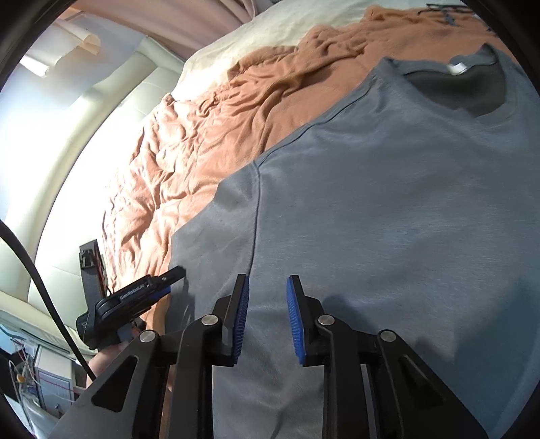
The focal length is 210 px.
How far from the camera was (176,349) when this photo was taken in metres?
0.066

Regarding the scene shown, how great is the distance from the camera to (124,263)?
530mm

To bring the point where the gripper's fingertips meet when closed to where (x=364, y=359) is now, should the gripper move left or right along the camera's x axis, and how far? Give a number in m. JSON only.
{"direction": "right", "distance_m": 0.033}

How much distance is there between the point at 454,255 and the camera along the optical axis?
94 millimetres

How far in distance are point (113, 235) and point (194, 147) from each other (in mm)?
385

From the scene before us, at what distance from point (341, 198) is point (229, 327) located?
13.0 centimetres

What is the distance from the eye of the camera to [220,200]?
0.966ft

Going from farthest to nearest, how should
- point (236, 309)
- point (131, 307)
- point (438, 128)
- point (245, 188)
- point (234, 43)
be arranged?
point (234, 43) > point (245, 188) > point (131, 307) > point (438, 128) > point (236, 309)

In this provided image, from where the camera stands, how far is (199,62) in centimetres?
73.5

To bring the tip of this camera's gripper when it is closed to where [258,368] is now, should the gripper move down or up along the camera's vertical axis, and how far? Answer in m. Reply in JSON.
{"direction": "down", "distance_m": 0.071}

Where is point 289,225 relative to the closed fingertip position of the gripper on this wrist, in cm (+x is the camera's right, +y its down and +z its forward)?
(1.7, -4.0, 5.6)

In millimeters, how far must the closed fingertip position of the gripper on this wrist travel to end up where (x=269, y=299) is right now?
40

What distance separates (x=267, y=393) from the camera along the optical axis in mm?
127

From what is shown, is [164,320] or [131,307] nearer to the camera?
[131,307]

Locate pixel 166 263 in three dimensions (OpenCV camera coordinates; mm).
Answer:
(-176, 59, 346)

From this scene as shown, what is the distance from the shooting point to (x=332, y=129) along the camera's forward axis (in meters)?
0.211

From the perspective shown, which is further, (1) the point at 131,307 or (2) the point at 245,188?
(2) the point at 245,188

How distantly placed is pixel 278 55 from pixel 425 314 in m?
0.527

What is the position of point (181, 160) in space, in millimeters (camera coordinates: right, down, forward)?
(-215, -170, 488)

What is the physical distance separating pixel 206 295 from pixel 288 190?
0.145 m

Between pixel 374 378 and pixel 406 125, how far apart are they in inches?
7.68

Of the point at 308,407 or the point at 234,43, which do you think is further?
the point at 234,43

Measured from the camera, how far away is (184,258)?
0.296 m

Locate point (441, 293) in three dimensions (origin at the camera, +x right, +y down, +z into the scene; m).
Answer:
(0.099, 0.037, 0.091)

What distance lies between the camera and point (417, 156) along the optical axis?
13.4 centimetres

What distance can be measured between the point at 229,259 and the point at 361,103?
0.740 feet

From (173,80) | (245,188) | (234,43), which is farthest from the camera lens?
(173,80)
